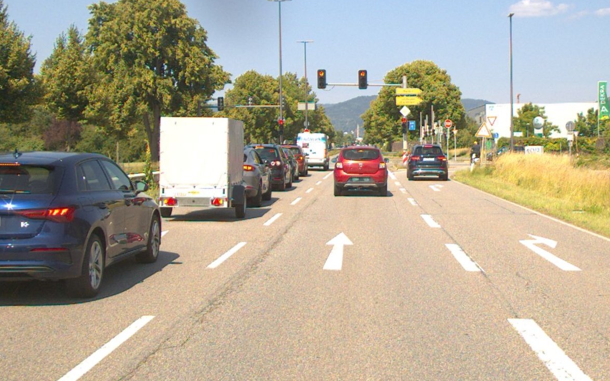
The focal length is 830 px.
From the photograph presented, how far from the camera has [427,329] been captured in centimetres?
710

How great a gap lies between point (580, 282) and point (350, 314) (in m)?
3.22

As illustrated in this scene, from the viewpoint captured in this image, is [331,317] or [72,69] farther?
[72,69]

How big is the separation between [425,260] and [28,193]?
5.43m

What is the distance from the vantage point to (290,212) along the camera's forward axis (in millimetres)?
19665

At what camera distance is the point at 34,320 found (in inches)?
305

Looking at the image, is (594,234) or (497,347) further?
(594,234)

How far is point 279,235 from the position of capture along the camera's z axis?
1486 centimetres

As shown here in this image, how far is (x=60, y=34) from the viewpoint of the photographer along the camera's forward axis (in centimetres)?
6121

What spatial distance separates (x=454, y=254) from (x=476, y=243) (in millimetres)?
1602

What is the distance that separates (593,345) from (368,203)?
16.3 meters

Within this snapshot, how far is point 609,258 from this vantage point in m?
11.4

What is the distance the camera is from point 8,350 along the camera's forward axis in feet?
21.8

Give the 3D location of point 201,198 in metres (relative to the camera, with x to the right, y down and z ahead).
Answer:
(-2.11, 0.16, 17.43)

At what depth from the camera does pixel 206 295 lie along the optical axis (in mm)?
8826

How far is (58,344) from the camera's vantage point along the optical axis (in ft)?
22.3

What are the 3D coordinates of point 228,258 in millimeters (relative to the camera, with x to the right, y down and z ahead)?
(-1048, 899, 11762)

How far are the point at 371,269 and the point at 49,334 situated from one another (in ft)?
14.8

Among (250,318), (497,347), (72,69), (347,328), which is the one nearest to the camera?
(497,347)

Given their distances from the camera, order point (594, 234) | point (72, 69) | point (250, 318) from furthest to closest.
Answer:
point (72, 69), point (594, 234), point (250, 318)

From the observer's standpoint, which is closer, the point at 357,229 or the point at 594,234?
the point at 594,234

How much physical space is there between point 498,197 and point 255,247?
13.7 meters

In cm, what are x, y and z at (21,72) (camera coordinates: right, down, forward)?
(-1605, -647, 4900)
